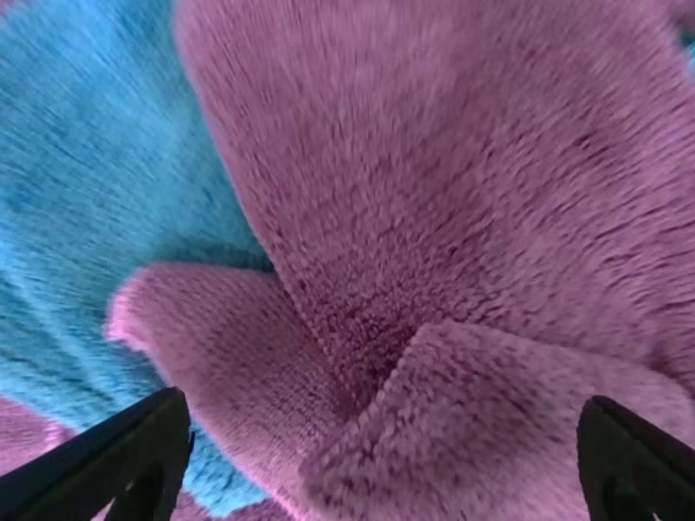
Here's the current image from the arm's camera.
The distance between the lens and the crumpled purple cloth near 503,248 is 5.2in.
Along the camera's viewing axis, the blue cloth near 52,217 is 5.1in out.
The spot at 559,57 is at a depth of 5.2in.
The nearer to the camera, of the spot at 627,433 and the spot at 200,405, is the spot at 627,433.
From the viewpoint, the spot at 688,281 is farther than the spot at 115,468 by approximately 2.0in.
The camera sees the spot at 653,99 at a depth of 4.9in.
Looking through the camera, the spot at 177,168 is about 5.1in away.
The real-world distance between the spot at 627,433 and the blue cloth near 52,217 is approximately 5.6in.
